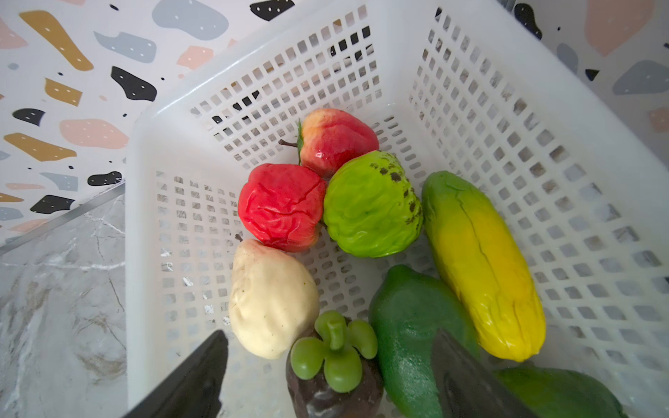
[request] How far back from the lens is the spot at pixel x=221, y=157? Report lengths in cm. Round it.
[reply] 23 cm
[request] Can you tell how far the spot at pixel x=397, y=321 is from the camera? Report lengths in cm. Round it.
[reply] 14 cm
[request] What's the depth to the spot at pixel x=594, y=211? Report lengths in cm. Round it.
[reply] 11 cm
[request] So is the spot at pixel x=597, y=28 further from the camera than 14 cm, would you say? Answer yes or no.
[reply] yes
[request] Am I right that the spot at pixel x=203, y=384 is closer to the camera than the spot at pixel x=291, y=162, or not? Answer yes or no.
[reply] yes
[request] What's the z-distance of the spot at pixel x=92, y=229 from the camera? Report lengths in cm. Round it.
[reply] 32 cm
